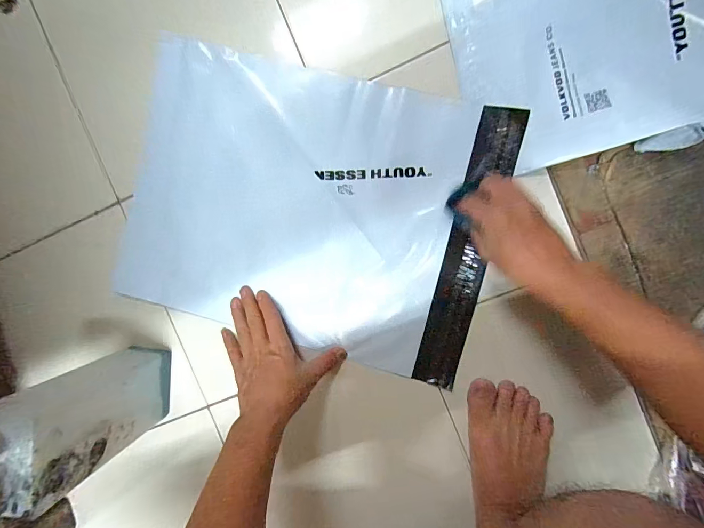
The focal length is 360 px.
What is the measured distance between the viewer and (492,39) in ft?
1.390

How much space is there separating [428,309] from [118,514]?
569mm

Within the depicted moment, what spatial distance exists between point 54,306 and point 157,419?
0.299 m

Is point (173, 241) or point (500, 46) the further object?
point (173, 241)

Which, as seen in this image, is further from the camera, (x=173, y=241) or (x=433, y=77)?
(x=173, y=241)

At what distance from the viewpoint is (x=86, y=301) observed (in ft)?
2.099

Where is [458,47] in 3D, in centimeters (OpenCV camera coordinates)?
(12.5, -25.6, 42.9)

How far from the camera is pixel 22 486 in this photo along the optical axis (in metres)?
0.315

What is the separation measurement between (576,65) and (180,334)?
59.2cm

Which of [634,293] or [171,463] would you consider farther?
[171,463]

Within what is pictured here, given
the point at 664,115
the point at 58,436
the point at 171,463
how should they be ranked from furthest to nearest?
the point at 171,463 → the point at 664,115 → the point at 58,436

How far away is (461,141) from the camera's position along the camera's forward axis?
0.436m

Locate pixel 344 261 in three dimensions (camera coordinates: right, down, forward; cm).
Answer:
(-1.0, -0.3, 47.1)

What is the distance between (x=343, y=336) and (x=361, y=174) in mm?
208

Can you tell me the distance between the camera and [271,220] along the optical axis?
0.470m

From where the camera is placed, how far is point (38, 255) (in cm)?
58.3

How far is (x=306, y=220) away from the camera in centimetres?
46.7

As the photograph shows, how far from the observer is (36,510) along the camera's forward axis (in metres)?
0.322

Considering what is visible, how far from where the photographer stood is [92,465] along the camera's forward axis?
382mm

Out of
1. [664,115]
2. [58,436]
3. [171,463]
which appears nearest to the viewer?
[58,436]

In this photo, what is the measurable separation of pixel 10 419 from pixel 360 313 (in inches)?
13.71

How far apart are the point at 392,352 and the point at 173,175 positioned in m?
0.374

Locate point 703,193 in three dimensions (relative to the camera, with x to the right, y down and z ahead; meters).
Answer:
(0.390, -0.078, 0.404)
